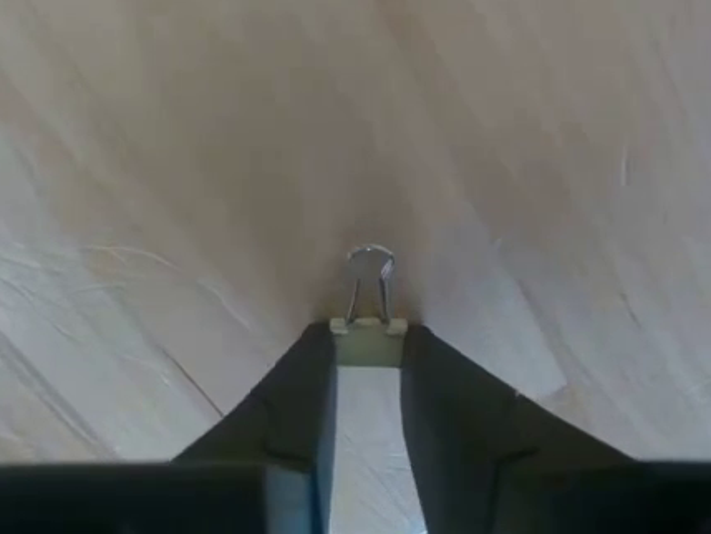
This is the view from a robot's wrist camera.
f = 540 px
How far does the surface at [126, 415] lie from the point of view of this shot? The depth is 10.0 centimetres.
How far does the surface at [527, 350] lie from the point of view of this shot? The depth is 10.0 centimetres.
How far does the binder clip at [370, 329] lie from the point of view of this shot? The depth is 9.7 centimetres.
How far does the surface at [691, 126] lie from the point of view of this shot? The depth is 8.6 centimetres.
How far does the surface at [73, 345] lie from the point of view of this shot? The depth is 9.4 centimetres.
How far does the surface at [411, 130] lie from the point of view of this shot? The depth is 8.4 centimetres.
